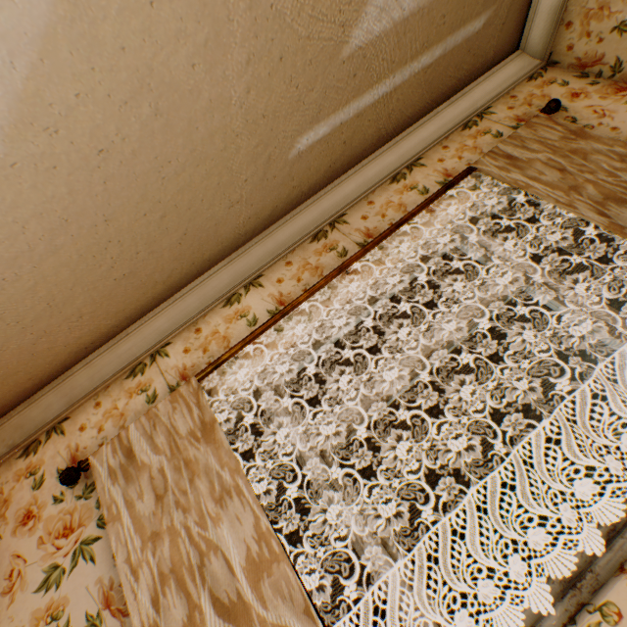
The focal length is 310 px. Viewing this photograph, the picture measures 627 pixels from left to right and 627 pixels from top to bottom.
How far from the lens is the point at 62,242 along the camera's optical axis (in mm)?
1646

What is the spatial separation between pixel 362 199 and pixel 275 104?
37.5 inches

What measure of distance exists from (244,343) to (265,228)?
94cm

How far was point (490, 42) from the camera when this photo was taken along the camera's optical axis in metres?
2.55

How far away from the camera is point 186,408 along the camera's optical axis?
183 centimetres

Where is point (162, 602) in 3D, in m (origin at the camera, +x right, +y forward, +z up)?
(-0.68, 1.42, -1.30)

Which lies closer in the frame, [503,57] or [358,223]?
[358,223]

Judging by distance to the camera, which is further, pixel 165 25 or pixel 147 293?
pixel 147 293

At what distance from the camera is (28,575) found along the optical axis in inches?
66.4

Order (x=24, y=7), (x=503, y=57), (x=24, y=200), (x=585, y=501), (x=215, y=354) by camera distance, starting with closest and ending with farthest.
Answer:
(x=24, y=7)
(x=24, y=200)
(x=215, y=354)
(x=503, y=57)
(x=585, y=501)

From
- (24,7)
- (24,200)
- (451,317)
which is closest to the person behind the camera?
(24,7)

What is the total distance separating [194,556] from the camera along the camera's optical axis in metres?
1.47

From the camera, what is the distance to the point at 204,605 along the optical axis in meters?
1.36

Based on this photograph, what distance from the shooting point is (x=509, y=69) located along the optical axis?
276 cm

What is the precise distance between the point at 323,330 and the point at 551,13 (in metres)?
3.15

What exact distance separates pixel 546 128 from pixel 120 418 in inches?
140

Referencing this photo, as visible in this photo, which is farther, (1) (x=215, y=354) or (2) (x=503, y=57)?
(2) (x=503, y=57)

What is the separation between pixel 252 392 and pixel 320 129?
1808mm

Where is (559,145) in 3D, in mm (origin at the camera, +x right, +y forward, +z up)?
(1699, 2162, 1159)

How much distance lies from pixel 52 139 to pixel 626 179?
3130 millimetres

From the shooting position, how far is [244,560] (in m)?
1.41

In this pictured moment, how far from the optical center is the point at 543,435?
32000 millimetres

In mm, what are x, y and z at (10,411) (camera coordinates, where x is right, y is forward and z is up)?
(-2038, 2107, -662)
